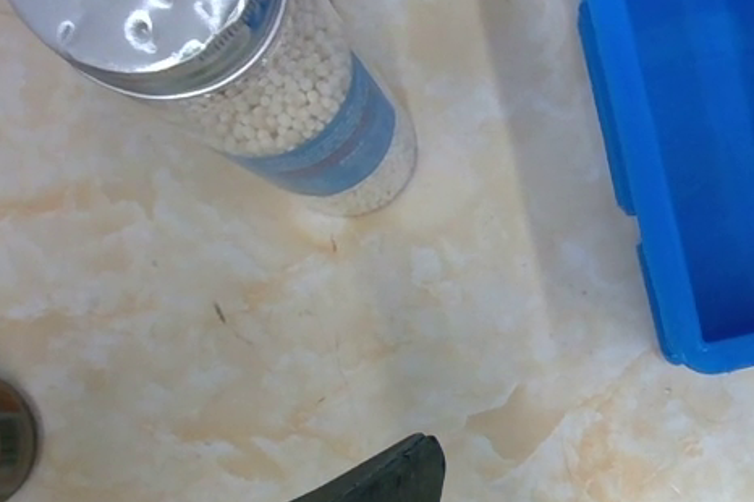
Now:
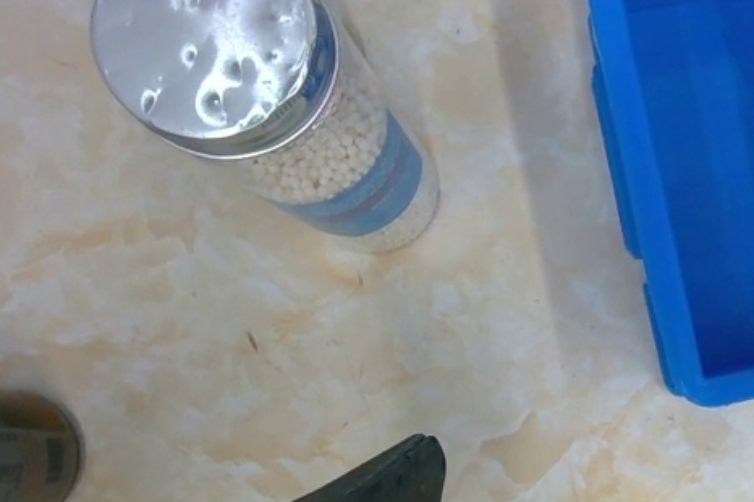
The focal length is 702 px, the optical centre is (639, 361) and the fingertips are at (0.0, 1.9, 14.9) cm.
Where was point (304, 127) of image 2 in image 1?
[250, 62]
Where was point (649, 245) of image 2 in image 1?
[644, 203]
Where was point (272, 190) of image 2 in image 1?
[225, 141]
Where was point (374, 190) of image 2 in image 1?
[341, 142]
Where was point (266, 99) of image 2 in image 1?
[202, 27]
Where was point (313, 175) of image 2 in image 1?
[270, 124]
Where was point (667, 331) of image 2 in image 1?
[664, 296]
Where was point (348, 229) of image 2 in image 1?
[316, 187]
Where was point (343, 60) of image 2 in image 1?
out of view
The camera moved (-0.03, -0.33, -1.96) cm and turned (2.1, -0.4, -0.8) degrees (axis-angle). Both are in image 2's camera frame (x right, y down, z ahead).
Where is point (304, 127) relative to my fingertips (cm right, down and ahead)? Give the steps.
Same point in image 1: (250, 62)
Lens distortion: small
Without the rotation = (250, 62) rotated by (-2.1, 0.4, 0.8) degrees = (266, 88)
Disparity in y = 88 - 127 = -39 px
Pixels from centre = 88 - 361 = -273 px
Depth = (focal length × move down - pixels from centre × move ahead) / disparity = (702 × (-0.33) - (-273) × (-1.96)) / (-39) = (-231.66 - 535.08) / (-39) = -766.74 / (-39) = 19.7 cm
Right of the camera = (x - centre x) × depth / focal length = (304 - 639) × 19.7 / 702 = -9.4 cm
Down from the camera = (y - centre y) × depth / focal length = (127 - 361) × 19.7 / 702 = -6.6 cm
From the fingertips = (right, down, depth) - fingertips = (-9.4, -6.6, 19.7) - (0.0, 1.9, 14.9) = (-9.4, -8.5, 4.8) cm
Would the fingertips close on that exact spot? no
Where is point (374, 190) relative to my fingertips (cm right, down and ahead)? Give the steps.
Same point in image 1: (341, 142)
Lens distortion: small
Without the rotation = (341, 142) rotated by (-2.1, 0.4, 0.8) degrees = (353, 166)
Disparity in y = 166 - 190 = -24 px
Pixels from centre = 166 - 361 = -195 px
Depth = (focal length × move down - pixels from centre × move ahead) / disparity = (702 × (-0.33) - (-195) × (-1.96)) / (-24) = (-231.66 - 382.2) / (-24) = -613.86 / (-24) = 25.6 cm
Right of the camera = (x - centre x) × depth / focal length = (374 - 639) × 25.6 / 702 = -9.7 cm
Down from the camera = (y - centre y) × depth / focal length = (190 - 361) × 25.6 / 702 = -6.2 cm
From the fingertips = (right, down, depth) - fingertips = (-9.7, -6.2, 25.6) - (0.0, 1.9, 14.9) = (-9.7, -8.1, 10.7) cm
Would the fingertips close on that exact spot? no
